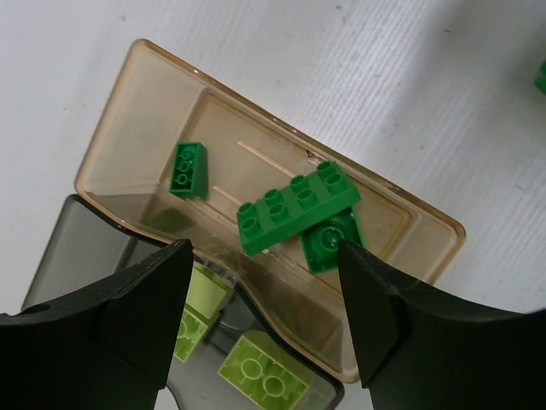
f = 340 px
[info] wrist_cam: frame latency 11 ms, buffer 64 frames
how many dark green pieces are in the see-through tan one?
there are three dark green pieces in it.
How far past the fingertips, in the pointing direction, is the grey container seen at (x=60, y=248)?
About 13 millimeters.
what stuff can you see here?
green toy bricks, plastic containers, black gripper fingers, a pale surface
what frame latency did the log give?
the log gives a frame latency of 11 ms.
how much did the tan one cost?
i can't tell what it cost from a photo.
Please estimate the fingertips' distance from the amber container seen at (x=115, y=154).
About 91 millimeters.
